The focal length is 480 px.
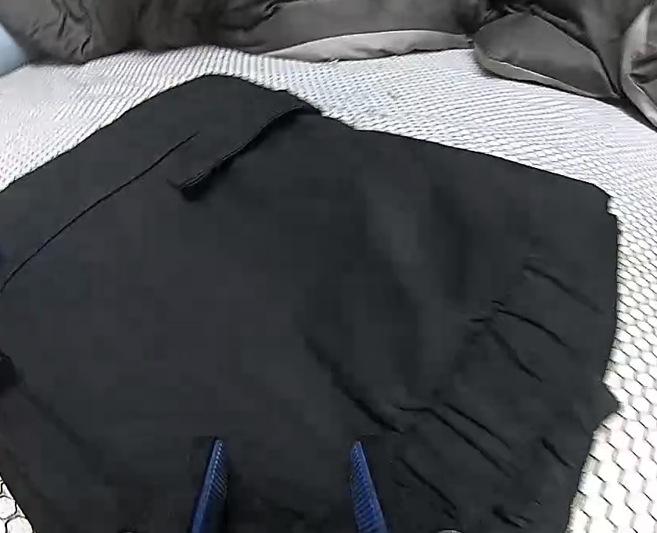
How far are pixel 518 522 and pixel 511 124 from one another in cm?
35.6

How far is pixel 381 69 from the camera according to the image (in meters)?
0.49

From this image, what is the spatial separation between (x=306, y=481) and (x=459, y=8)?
62.5 cm

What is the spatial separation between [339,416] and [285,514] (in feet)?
0.10

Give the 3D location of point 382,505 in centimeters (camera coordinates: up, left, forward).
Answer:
(-4.3, -1.1, 8.1)

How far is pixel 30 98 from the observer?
483mm

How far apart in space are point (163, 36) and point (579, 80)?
1.643ft

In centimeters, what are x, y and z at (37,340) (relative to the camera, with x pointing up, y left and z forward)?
(-2.5, 10.9, 15.7)

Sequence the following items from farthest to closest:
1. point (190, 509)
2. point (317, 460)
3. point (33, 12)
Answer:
1. point (33, 12)
2. point (317, 460)
3. point (190, 509)

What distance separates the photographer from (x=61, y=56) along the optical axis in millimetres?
567

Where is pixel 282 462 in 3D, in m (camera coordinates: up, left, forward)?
(-0.053, 0.012, 0.123)

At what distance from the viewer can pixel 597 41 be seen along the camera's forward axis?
0.46 metres

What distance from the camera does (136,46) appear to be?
22.65 inches

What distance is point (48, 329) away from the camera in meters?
0.16

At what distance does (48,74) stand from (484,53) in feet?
1.85

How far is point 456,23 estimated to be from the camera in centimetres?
56.3

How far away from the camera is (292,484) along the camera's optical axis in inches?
4.75

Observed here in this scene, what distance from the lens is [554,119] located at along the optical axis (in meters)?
0.41

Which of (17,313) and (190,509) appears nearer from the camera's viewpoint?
(190,509)

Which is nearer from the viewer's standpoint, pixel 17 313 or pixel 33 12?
pixel 17 313

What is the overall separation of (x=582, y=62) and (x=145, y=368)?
546 mm

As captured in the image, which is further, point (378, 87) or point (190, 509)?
point (378, 87)

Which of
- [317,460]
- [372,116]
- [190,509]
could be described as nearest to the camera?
[190,509]
